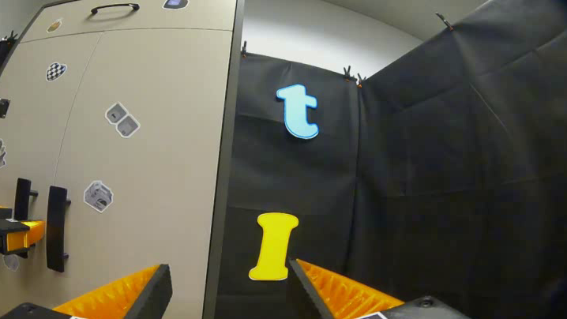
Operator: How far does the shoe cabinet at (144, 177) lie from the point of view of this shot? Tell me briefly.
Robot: 300 millimetres.
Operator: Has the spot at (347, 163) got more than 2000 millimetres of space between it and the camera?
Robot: no
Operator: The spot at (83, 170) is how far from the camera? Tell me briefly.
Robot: Close to 275 millimetres.
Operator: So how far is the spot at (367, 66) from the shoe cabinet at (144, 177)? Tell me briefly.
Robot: 1508 millimetres
